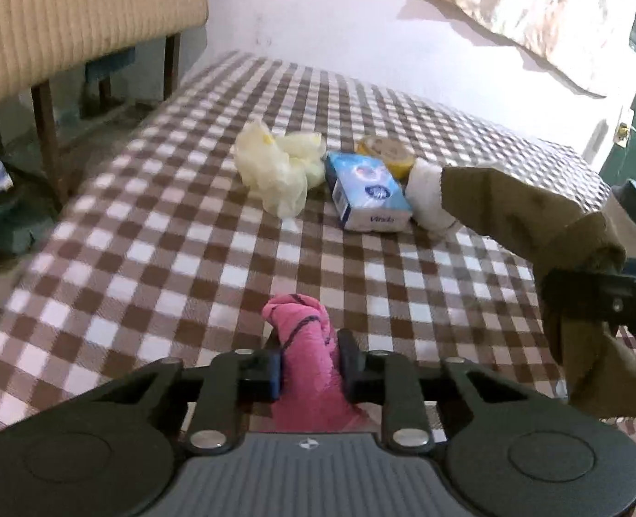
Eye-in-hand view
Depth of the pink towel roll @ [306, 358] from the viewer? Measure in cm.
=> 11.2
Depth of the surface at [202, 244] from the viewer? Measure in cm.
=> 19.7
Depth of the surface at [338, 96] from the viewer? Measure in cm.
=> 44.4
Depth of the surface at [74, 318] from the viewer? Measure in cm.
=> 13.4
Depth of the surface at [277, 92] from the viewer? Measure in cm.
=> 41.1
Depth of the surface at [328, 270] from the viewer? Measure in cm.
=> 21.0
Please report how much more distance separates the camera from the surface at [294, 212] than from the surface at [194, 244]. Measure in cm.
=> 3.9
